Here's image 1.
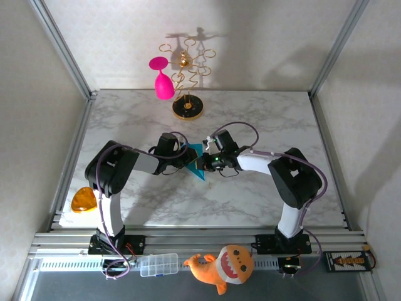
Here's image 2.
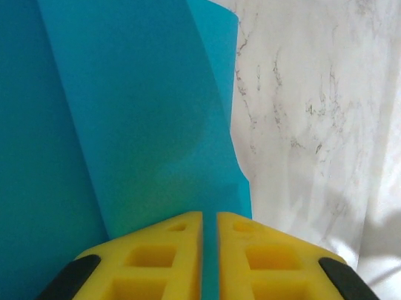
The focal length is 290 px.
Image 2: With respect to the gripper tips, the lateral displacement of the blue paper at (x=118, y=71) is 2.1 cm left.
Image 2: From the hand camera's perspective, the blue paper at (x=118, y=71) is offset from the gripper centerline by 5.3 cm up.
